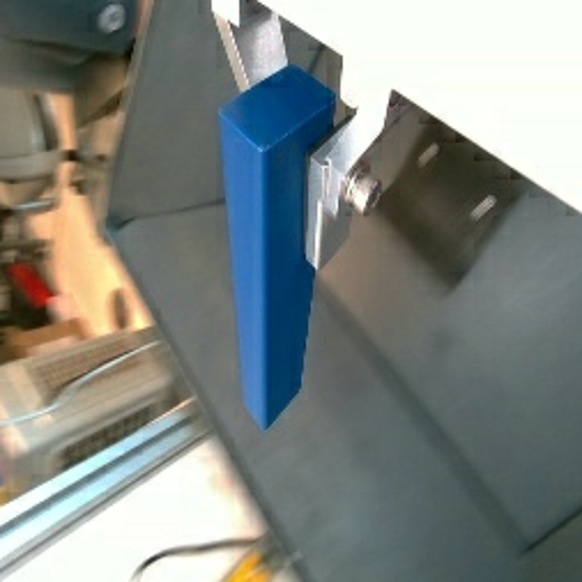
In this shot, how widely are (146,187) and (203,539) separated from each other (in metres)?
0.399

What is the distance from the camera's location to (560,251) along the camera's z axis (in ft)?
1.207

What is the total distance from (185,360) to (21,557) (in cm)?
23.0

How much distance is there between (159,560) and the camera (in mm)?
432

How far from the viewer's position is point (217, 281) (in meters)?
0.535

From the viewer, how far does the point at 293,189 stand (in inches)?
4.58

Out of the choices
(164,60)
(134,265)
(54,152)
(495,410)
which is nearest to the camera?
(495,410)

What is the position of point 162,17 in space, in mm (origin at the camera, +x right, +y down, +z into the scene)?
(-168, -268, 459)

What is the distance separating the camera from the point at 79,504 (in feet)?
1.283

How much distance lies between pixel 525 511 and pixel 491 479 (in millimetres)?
40

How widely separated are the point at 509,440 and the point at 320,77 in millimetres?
415

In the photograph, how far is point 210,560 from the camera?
47.1 cm

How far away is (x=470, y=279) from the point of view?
417 mm

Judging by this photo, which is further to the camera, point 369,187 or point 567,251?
point 567,251

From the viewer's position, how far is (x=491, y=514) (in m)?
0.423

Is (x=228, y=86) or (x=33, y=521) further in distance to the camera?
(x=228, y=86)

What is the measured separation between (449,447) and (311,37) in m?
0.437

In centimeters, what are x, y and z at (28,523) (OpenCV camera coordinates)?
(-27.1, 18.0, 36.2)

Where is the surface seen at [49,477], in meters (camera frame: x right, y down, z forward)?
(-0.777, 0.450, 1.128)

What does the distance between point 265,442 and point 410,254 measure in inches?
10.09

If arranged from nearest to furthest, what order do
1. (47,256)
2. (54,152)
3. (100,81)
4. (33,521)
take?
(33,521), (100,81), (54,152), (47,256)

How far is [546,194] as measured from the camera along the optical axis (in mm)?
369

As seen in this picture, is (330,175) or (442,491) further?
(442,491)
